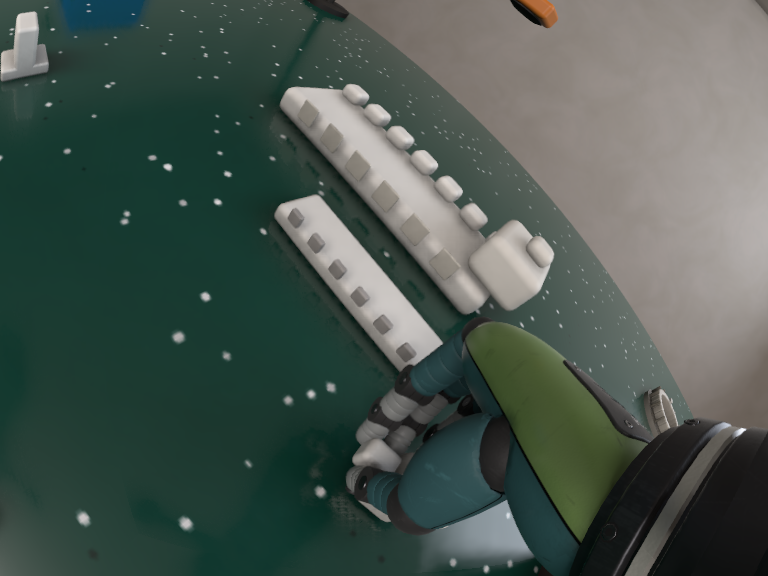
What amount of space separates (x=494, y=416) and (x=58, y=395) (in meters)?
0.19

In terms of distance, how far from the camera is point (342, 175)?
340 mm

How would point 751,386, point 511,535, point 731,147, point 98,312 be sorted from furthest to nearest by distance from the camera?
point 751,386 > point 731,147 > point 511,535 > point 98,312

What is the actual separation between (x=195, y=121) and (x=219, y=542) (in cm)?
31.4

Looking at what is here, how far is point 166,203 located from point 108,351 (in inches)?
4.39

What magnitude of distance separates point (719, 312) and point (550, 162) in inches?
62.92

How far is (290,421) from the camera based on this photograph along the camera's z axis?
18.6 centimetres

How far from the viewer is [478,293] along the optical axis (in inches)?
12.26

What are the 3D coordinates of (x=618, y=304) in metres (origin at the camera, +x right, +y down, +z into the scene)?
(0.559, 0.039, 0.742)

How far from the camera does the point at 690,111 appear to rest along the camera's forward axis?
57.02 inches

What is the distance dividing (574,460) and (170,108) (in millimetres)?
362

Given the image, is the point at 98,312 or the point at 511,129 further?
the point at 511,129

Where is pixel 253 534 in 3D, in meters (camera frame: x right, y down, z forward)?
(-0.063, 0.118, 0.139)

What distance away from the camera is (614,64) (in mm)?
1609

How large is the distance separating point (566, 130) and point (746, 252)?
58.32 inches

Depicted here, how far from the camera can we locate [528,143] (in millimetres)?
2128

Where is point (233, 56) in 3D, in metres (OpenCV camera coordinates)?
(-0.191, -0.294, 0.370)

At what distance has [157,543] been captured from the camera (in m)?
0.11

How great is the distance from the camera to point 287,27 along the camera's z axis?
1.762 feet

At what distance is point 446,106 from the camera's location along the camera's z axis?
77.1 centimetres

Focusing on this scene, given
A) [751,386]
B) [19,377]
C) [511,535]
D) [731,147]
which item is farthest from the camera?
[751,386]

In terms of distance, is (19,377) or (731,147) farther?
(731,147)

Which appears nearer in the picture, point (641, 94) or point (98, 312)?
point (98, 312)
